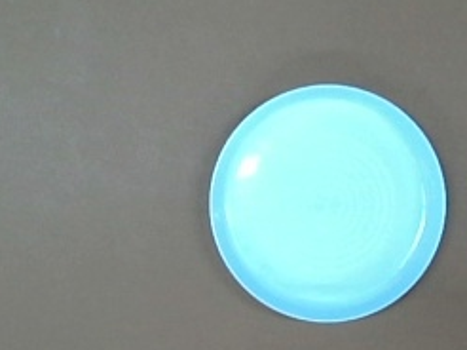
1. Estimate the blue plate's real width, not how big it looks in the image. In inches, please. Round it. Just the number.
7
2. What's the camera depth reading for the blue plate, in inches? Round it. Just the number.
23
